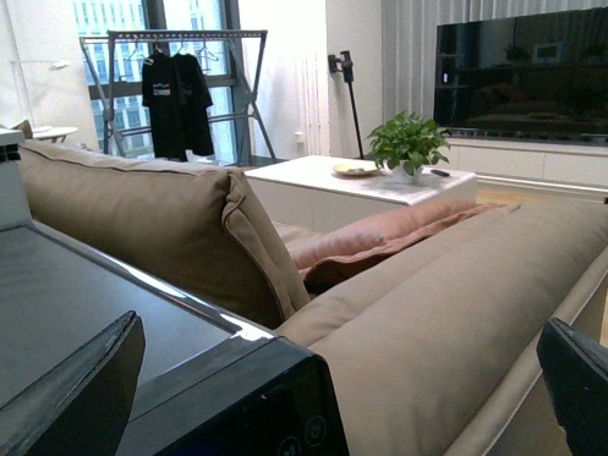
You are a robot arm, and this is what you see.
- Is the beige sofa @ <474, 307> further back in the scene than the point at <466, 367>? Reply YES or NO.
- YES.
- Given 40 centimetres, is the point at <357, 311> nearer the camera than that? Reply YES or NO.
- NO.
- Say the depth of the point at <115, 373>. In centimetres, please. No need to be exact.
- Approx. 8 centimetres.
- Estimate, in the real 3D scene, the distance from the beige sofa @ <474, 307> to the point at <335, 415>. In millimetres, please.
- Approx. 410 millimetres.
